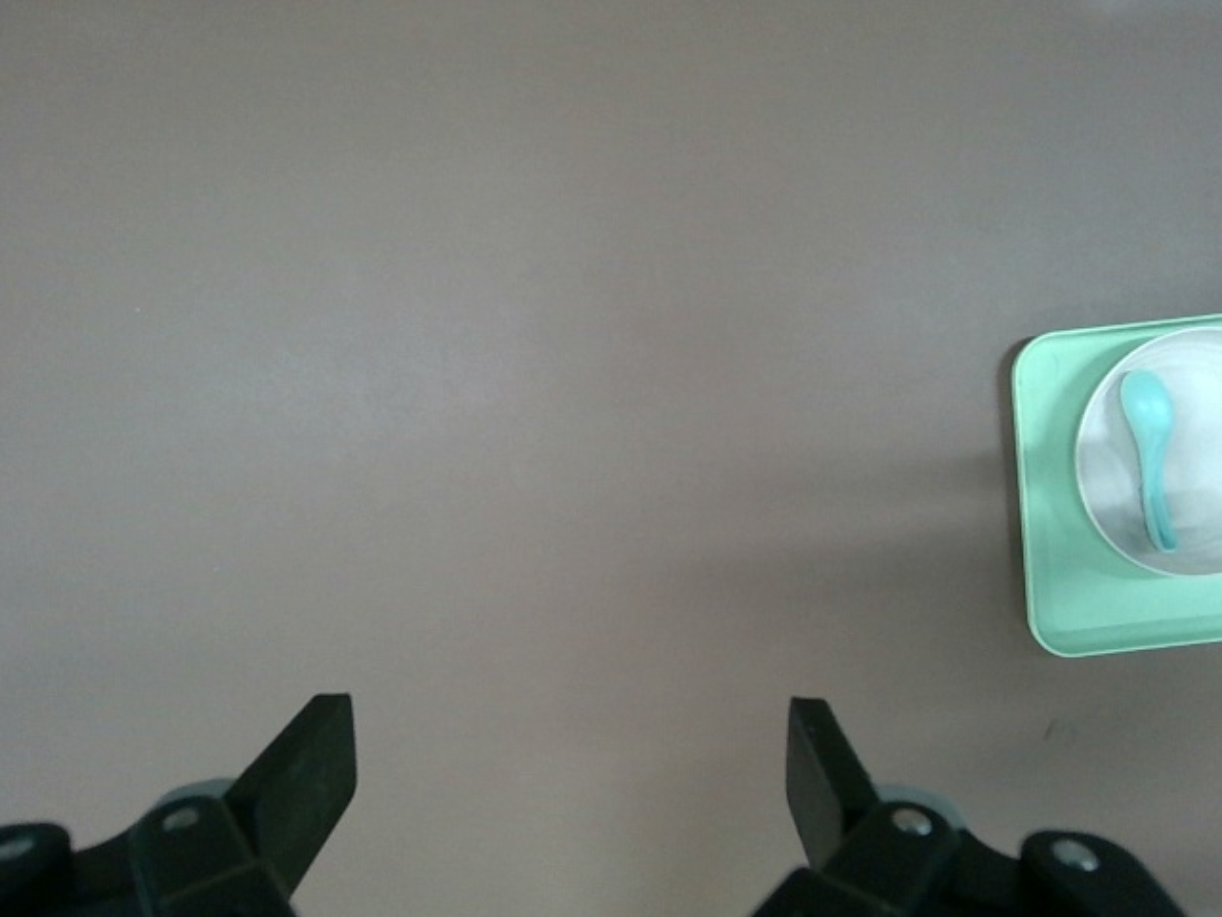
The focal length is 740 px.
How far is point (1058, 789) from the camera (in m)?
0.616
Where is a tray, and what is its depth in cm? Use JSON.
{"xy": [1093, 602], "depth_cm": 60.1}
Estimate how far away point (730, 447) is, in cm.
59.5
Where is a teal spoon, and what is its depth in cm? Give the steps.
Position in the image: (1142, 392)
Endpoints: (1140, 372), (1175, 550)
Size in the image = √((1175 − 1140)² + (550 − 372)²) = 181 px
True size ≈ 14.5 cm
Depth = focal length × true size / size in the image = 740 × 14.5 / 181 = 59.3 cm
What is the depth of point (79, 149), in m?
0.577
